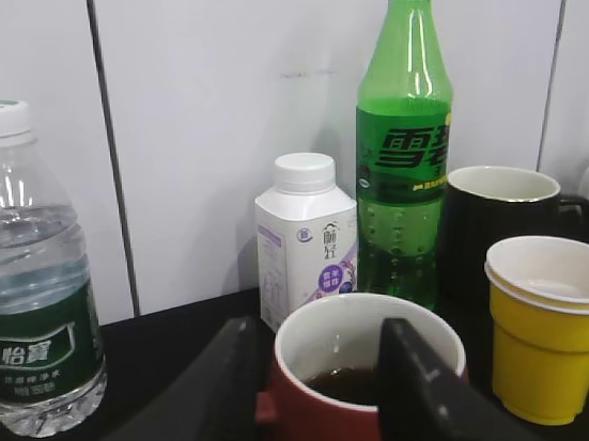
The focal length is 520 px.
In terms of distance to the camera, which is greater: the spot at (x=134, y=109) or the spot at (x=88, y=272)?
The spot at (x=134, y=109)
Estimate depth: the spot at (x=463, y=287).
40.0 cm
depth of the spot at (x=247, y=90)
37.4 cm
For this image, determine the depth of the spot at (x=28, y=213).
25.9 cm
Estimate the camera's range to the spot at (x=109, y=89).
33.6 cm
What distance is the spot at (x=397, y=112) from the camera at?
31.7 cm
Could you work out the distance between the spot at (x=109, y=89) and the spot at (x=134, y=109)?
1.9 cm
